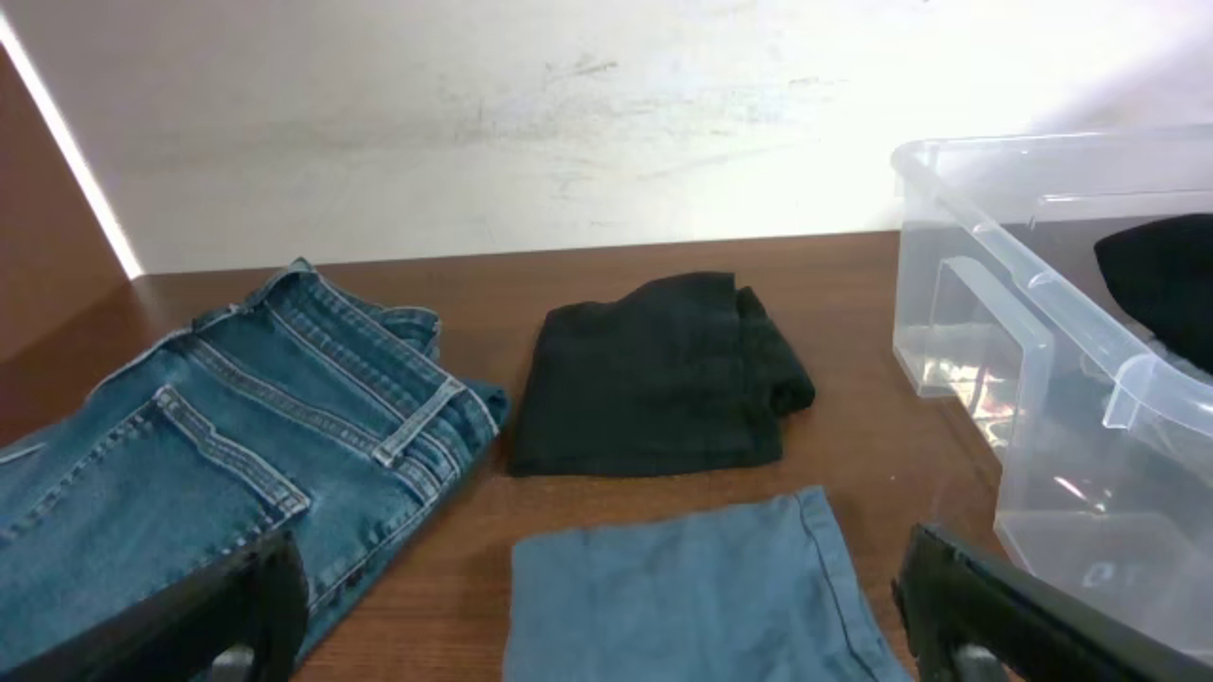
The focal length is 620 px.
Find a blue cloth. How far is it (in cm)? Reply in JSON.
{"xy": [685, 597], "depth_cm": 23.5}
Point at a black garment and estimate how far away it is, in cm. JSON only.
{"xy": [652, 379], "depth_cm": 39.8}
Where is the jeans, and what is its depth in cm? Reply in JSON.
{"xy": [209, 472], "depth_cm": 31.6}
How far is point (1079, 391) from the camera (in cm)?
21.8
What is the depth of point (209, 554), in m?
0.277
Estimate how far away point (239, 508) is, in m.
0.295
